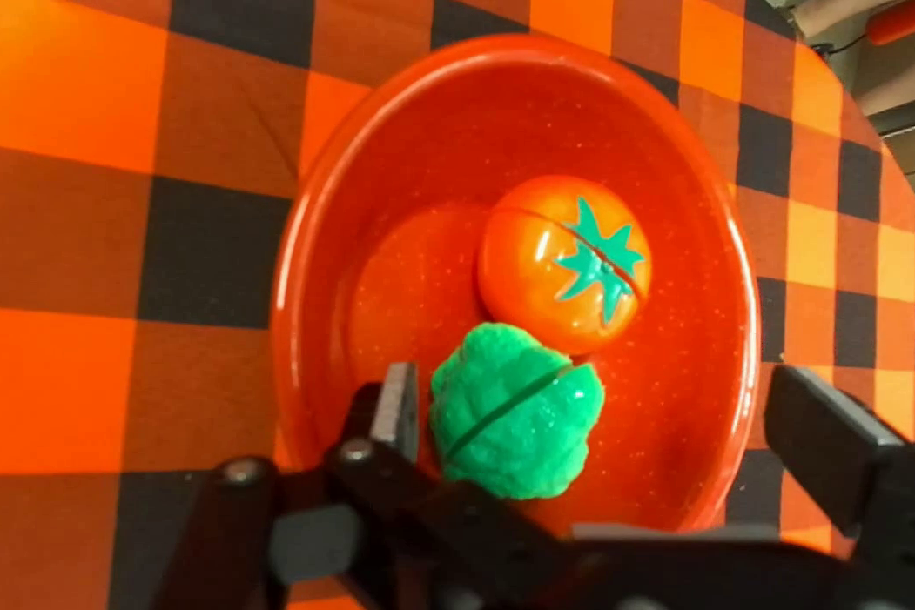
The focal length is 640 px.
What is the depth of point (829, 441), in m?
0.135
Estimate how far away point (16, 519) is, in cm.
16.5
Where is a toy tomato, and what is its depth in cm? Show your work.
Location: (562, 266)
Opposite edges: (488, 222), (642, 300)
Size in pixels = √((642 - 488)² + (300 - 222)²) = 173 px
True size ≈ 5.5 cm
Distance from the camera = focal length × true size / size in pixels = 640 × 5.5 / 173 = 20.3 cm
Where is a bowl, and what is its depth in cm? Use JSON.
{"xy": [513, 110], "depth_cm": 19.8}
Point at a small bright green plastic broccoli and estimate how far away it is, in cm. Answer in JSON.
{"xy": [516, 401], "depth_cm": 17.4}
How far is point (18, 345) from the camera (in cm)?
16.6
